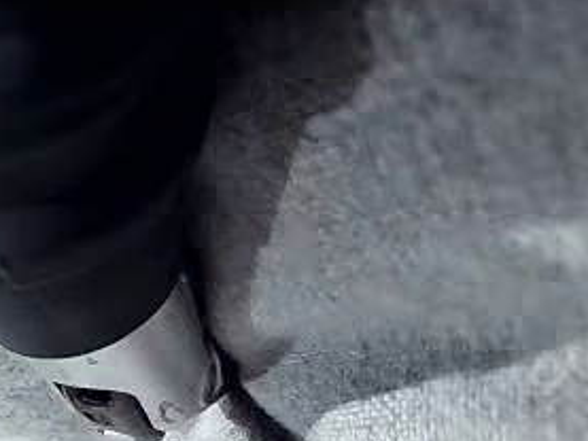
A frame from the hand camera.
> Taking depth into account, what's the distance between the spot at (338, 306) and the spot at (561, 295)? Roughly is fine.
Estimated: 2 centimetres.
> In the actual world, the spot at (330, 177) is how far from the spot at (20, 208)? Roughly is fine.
Best guess: 3 centimetres.
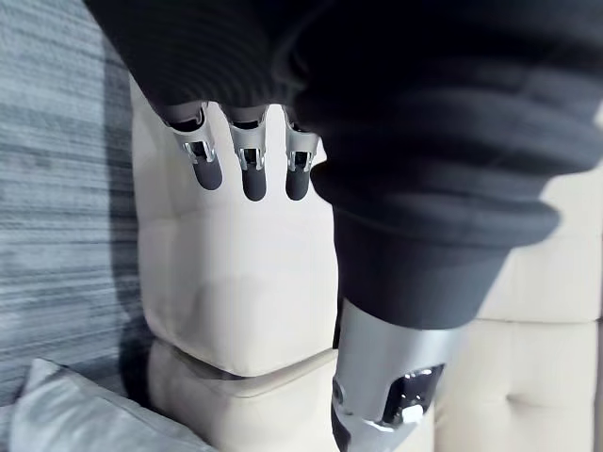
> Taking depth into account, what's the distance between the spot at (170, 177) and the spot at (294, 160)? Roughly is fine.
Estimated: 36 centimetres.
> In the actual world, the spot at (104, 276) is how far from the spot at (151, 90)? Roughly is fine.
Best guess: 57 centimetres.
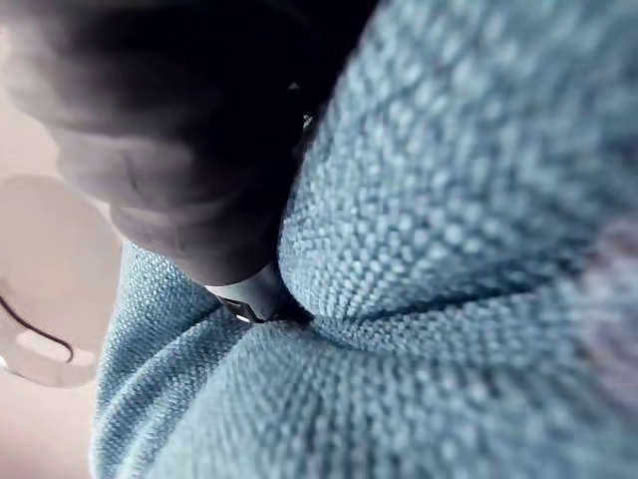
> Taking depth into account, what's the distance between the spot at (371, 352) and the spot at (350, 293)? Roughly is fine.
Estimated: 1 centimetre.
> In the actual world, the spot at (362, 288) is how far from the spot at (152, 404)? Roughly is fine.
Best guess: 7 centimetres.
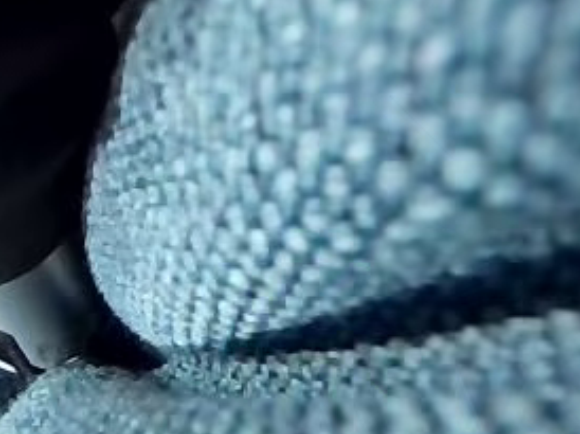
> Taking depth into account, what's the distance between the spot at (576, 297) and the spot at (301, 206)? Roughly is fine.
Estimated: 2 centimetres.
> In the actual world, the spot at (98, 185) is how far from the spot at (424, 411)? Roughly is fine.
Best guess: 4 centimetres.
